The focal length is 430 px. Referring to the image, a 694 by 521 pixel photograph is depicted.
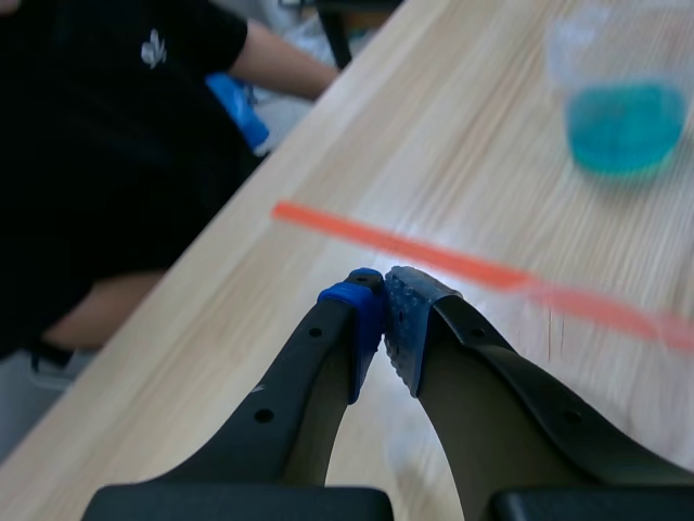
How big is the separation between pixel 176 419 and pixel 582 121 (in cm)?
37.7

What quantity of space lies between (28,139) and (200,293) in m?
0.214

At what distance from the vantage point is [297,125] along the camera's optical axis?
51.2cm

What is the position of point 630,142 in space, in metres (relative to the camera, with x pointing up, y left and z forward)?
(0.089, -0.196, 0.295)

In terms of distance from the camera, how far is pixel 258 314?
36.4cm

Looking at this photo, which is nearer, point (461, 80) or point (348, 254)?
point (348, 254)

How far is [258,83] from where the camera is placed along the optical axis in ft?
2.412

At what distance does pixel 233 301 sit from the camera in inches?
15.06

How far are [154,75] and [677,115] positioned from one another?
0.522 metres

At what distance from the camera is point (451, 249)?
13.27 inches

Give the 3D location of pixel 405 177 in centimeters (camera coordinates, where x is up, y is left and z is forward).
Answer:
(8.6, -5.1, 40.0)

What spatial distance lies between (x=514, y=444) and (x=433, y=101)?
1.454 ft

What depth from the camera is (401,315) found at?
97mm

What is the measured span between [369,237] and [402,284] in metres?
0.281

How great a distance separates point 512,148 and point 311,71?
47.7cm

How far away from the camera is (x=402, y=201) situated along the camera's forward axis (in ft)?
1.257

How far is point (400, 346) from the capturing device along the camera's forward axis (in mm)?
99

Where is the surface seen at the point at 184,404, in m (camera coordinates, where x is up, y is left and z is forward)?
(-0.107, 0.131, 0.336)

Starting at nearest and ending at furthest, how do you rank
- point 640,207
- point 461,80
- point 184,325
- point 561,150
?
point 640,207 → point 561,150 → point 184,325 → point 461,80

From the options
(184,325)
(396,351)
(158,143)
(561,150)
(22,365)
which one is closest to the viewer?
(396,351)

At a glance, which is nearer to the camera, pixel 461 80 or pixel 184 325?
pixel 184 325

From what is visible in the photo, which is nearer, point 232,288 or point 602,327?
point 602,327

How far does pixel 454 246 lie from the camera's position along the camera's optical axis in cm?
33.6
